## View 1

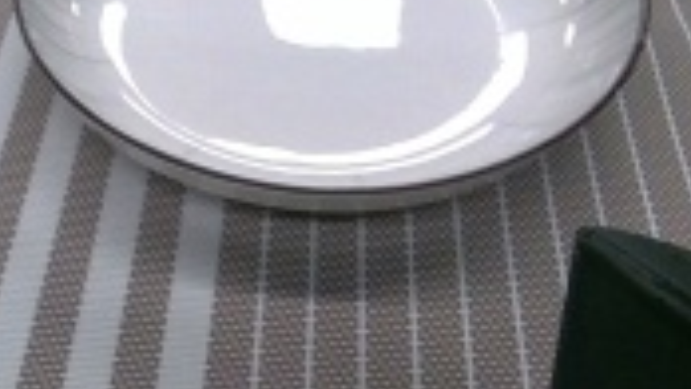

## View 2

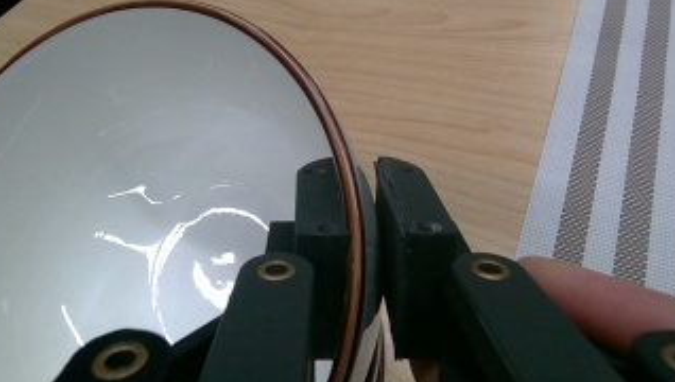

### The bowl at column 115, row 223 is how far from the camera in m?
Its depth is about 0.182 m.

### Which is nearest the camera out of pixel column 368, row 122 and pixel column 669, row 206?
Pixel column 669, row 206 sits closer.

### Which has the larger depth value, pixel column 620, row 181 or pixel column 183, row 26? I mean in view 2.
Looks like pixel column 620, row 181.

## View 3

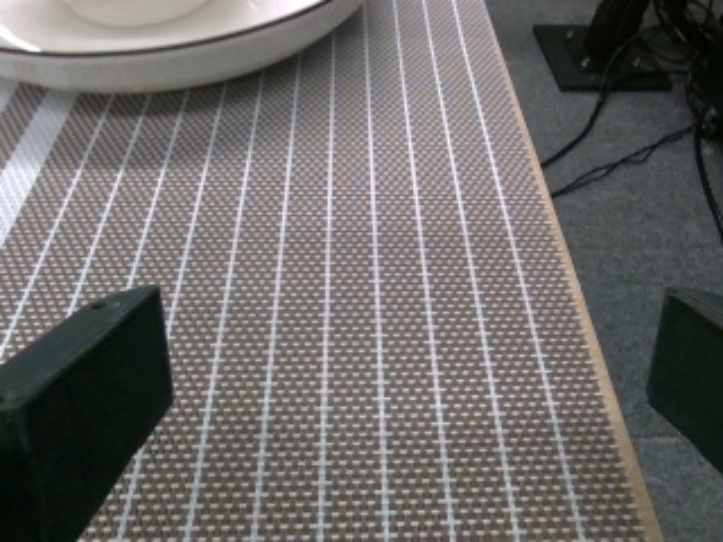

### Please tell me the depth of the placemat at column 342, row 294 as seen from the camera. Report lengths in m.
Depth: 0.127 m.

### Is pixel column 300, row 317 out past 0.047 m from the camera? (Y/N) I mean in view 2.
Y.

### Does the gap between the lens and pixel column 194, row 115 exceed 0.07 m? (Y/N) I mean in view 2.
Y.

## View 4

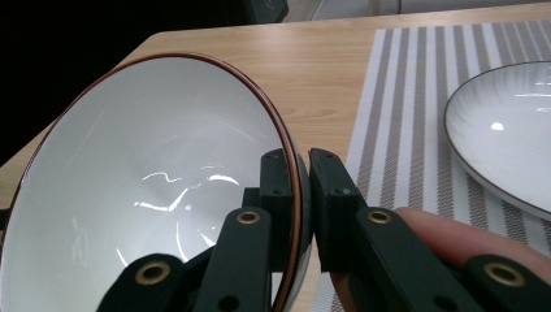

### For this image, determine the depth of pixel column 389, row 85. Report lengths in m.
Roughly 0.350 m.

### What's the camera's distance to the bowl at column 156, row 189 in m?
Roughly 0.182 m.

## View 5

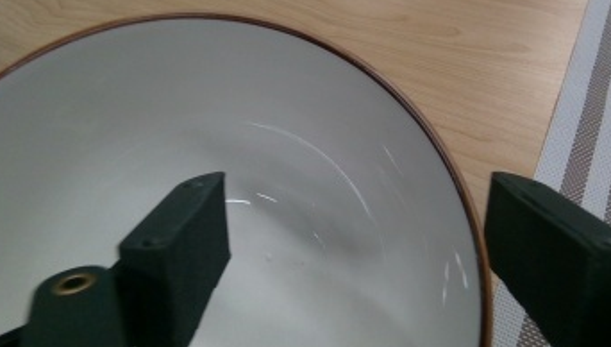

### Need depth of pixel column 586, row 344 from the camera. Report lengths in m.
The camera is 0.065 m from pixel column 586, row 344.

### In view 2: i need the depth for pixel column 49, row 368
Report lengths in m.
It's roughly 0.160 m from the lens.

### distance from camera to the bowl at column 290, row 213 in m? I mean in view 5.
Around 0.187 m.

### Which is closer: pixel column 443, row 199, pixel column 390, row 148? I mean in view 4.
Pixel column 443, row 199 is closer to the camera.

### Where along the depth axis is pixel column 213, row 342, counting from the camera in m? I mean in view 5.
Somewhere near 0.176 m.

